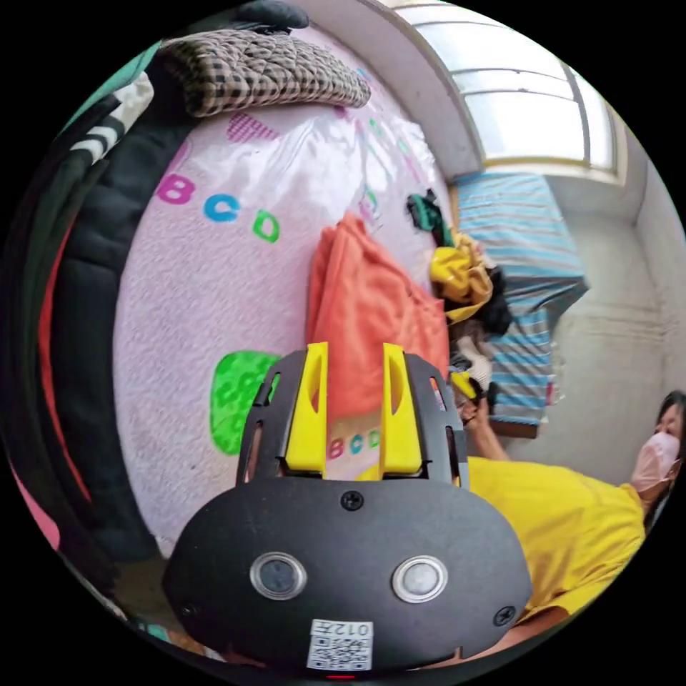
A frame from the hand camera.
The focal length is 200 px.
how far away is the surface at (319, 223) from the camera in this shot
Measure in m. It's about 0.286 m away.
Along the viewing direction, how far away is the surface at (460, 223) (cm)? It's about 133.2 cm away.
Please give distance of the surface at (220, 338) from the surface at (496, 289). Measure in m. They're about 1.257 m apart.
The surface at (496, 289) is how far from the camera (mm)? I'd say 908 mm.
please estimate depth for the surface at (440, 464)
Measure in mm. That's 60 mm.
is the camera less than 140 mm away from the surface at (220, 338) nope
